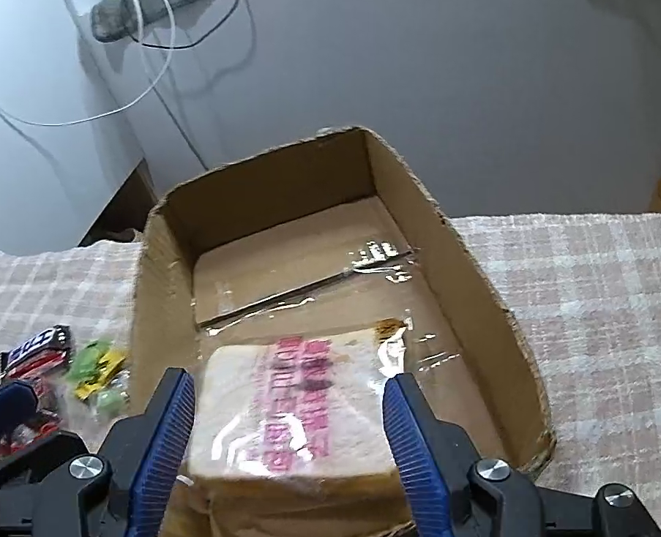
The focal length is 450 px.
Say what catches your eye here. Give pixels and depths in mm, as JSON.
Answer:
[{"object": "cardboard box", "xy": [495, 303], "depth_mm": 189}]

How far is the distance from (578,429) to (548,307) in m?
0.079

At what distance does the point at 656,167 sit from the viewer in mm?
613

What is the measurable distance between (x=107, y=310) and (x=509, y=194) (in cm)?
64.4

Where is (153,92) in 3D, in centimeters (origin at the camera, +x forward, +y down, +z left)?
(70.5, -31.1, 30.5)

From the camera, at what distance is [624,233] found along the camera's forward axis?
0.269 m

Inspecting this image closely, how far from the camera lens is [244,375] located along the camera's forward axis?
0.218m

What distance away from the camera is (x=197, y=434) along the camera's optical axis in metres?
0.198

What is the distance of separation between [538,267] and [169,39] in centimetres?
63.3

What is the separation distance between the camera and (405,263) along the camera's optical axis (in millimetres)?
293

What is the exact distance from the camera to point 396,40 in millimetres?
576

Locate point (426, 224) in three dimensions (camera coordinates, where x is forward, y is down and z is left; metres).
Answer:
(0.256, -0.025, -0.055)

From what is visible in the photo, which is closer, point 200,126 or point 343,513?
point 343,513

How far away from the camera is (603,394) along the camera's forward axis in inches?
7.95

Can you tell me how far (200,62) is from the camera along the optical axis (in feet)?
2.139

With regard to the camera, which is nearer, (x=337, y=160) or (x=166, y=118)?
(x=337, y=160)

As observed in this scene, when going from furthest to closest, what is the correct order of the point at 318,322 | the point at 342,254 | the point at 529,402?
the point at 342,254, the point at 318,322, the point at 529,402

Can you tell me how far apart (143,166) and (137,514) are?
0.871 meters
